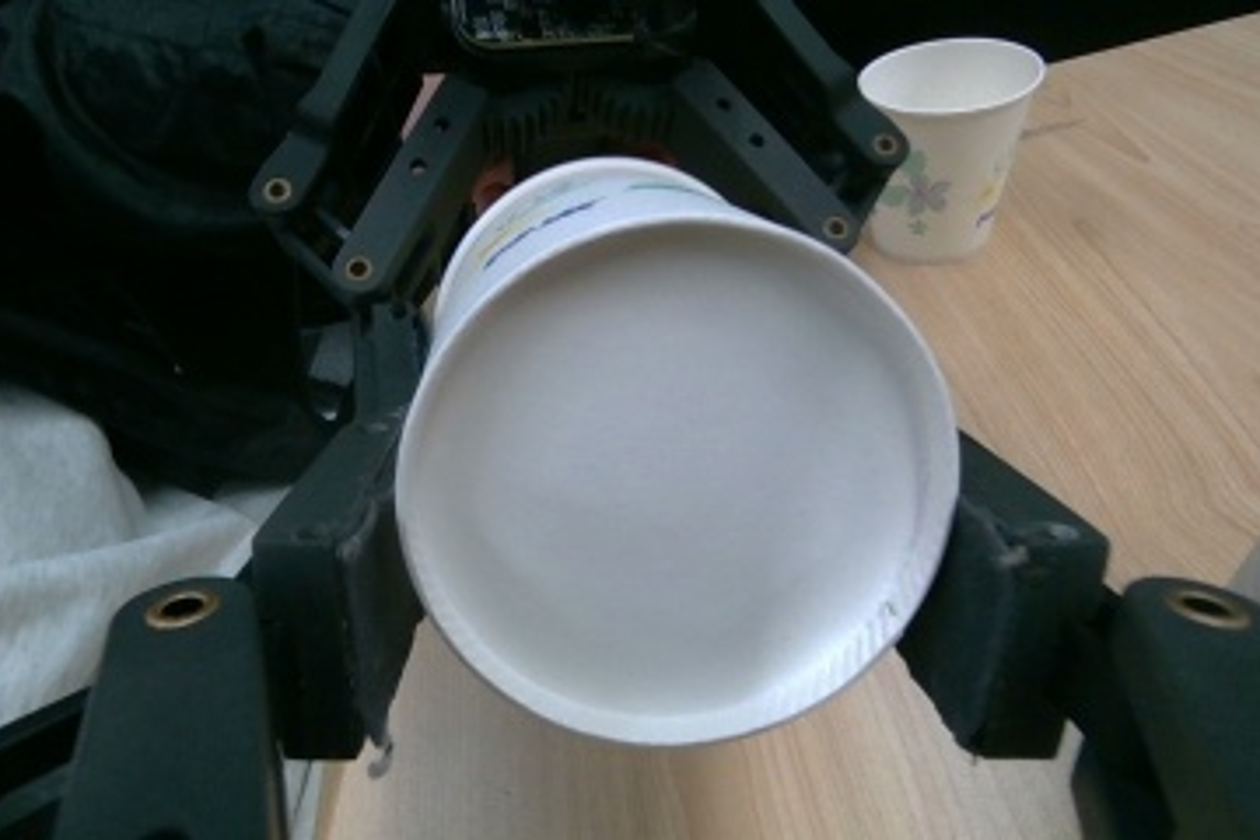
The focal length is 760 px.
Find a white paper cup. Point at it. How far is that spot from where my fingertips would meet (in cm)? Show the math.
Where the fingertips would meet: at (639, 463), depth ≈ 11.2 cm
White paper cup: at (677, 470), depth ≈ 7.8 cm
Forward = object depth - fingertip depth = 7.8 - 11.2 = -3.4 cm
Right of the fingertips ≈ 0.1 cm
Down from the fingertips ≈ -0.1 cm
Distance = √(forward² + right² + down²) = √((-3.4)² + 0.1² + (-0.1)²) = 3.4 cm
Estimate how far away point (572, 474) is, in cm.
7.7
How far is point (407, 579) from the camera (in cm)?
8.3
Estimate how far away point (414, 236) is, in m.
0.15
